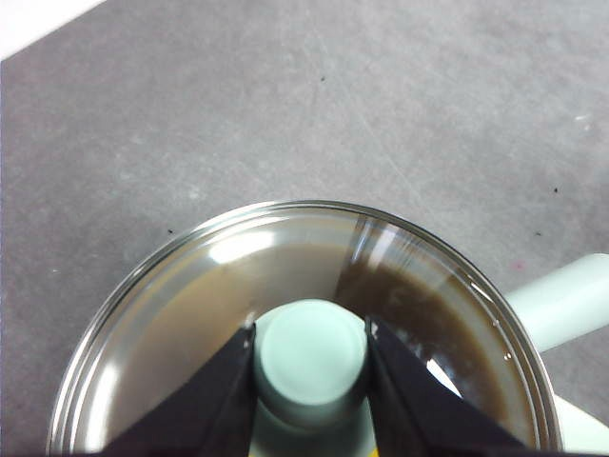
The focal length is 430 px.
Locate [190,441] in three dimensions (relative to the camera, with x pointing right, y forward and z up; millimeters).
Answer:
(-20, 71, -35)

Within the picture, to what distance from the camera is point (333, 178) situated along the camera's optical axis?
0.376 meters

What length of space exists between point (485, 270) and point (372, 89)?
21.7 cm

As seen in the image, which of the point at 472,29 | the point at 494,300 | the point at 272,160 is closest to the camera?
the point at 494,300

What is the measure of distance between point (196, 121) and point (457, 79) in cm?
26.8

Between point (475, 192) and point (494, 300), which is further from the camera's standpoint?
point (475, 192)

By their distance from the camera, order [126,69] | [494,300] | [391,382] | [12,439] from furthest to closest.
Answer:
[126,69] > [12,439] > [494,300] > [391,382]

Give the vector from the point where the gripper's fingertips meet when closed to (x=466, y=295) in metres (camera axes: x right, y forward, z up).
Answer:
(0.057, 0.040, 0.004)

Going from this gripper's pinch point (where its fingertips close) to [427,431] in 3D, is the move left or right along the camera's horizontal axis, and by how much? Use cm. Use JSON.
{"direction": "right", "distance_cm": 1.8}

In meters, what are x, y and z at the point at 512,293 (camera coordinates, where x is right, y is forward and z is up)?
(0.091, 0.197, -0.030)

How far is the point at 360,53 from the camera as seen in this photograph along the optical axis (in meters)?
0.469

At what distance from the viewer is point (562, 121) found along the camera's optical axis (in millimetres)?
420

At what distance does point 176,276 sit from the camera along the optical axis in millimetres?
164

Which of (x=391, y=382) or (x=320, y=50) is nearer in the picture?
(x=391, y=382)

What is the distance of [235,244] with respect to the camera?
0.572 ft

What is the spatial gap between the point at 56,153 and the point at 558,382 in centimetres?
43.2

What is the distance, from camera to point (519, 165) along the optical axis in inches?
15.31

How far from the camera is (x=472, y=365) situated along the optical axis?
154 mm

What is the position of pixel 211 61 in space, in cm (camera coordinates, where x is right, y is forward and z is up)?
(-10.5, 45.4, 17.5)

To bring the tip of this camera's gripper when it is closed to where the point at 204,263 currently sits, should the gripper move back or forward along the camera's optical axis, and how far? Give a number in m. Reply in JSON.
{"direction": "forward", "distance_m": 0.045}

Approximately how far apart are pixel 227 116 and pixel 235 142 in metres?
0.034

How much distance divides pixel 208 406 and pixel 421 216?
0.987 ft

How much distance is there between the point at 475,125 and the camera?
0.415 metres

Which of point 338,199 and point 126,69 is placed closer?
point 338,199

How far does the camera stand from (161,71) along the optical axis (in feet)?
1.454

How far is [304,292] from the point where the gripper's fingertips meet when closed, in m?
0.055

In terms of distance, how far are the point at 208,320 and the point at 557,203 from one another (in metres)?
0.324
